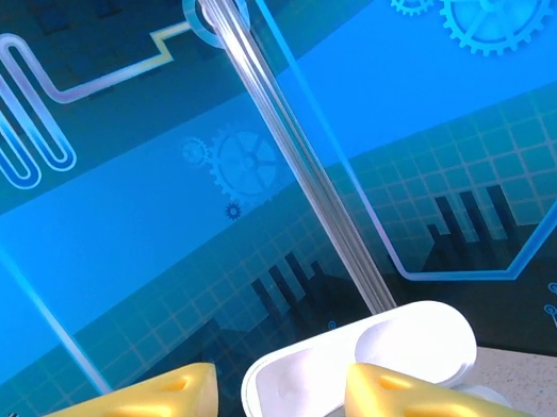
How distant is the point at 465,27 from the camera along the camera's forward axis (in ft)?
1.671

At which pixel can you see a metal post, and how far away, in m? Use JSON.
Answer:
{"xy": [294, 151], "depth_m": 0.799}

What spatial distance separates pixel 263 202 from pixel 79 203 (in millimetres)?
311

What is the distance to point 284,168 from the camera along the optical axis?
806mm

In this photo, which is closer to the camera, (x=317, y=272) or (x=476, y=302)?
(x=476, y=302)

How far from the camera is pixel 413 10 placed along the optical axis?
21.39 inches

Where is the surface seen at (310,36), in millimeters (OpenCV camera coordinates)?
(51, -276, 682)

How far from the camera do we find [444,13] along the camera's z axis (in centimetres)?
51.8

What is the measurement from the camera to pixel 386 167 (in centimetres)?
70.4

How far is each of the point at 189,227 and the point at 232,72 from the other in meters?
0.298

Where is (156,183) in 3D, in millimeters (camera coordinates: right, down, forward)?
(-197, -40, 671)

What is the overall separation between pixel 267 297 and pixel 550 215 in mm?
454

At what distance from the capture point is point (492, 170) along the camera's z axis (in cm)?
57.1

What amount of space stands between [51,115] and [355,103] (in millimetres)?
460

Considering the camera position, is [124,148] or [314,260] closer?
[124,148]

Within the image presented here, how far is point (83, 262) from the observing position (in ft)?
1.961

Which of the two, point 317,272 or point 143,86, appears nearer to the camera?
point 143,86

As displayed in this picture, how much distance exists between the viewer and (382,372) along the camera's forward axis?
0.082 metres
